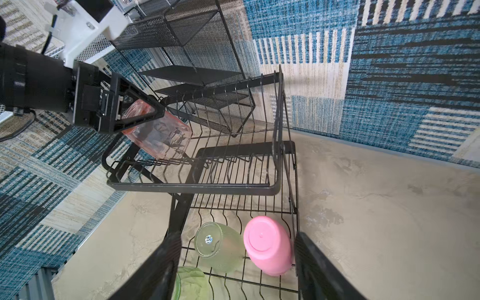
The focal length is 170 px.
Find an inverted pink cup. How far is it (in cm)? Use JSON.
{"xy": [267, 247], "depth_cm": 24.6}
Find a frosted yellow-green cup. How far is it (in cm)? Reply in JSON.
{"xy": [218, 247], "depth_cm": 27.5}
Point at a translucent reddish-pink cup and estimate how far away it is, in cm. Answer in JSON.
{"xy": [160, 135], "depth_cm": 28.1}
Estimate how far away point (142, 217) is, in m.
0.52
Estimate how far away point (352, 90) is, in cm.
37.2
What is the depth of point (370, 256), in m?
0.30
